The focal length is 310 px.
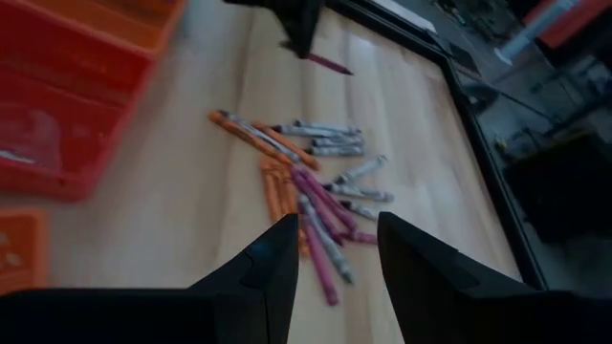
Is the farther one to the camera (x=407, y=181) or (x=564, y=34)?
(x=564, y=34)

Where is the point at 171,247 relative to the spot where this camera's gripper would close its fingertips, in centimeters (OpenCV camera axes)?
(-10.8, 3.4, 11.2)

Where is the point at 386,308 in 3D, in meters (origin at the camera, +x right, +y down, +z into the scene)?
(0.070, 0.120, 0.278)

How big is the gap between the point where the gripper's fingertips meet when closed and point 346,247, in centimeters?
19.1

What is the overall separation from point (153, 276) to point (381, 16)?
59.6 centimetres

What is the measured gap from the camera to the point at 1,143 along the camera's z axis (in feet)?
0.671

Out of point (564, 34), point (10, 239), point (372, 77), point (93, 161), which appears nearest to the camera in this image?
point (10, 239)

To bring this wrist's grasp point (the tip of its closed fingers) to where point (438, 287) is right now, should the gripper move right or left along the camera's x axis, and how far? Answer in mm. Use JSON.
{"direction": "right", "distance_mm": 17}

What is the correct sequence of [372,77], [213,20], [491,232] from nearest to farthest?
[213,20]
[491,232]
[372,77]

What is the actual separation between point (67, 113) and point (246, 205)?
15.3 centimetres

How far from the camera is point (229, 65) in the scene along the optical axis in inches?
13.67

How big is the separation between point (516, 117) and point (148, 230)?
142.15 inches

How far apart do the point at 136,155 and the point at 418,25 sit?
626mm

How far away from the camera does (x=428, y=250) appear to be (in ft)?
0.251

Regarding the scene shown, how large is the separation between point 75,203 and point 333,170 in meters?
0.226

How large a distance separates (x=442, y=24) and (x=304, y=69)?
3.620m

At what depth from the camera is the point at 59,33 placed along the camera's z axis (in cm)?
21.3

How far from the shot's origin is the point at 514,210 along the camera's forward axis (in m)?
0.443

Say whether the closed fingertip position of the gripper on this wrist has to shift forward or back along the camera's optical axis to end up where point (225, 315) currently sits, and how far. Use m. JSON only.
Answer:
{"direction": "back", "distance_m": 0.069}

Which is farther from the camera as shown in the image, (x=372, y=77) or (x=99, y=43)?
(x=372, y=77)

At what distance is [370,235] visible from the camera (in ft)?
1.009

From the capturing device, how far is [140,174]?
238 millimetres

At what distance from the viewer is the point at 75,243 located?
0.195 m

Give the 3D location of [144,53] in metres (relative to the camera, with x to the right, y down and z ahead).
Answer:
(-0.120, -0.089, 0.227)

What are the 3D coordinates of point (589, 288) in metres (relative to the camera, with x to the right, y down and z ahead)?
(1.865, 0.761, 2.057)

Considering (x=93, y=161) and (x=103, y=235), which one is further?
(x=93, y=161)

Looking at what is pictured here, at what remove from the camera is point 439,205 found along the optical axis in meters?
0.393
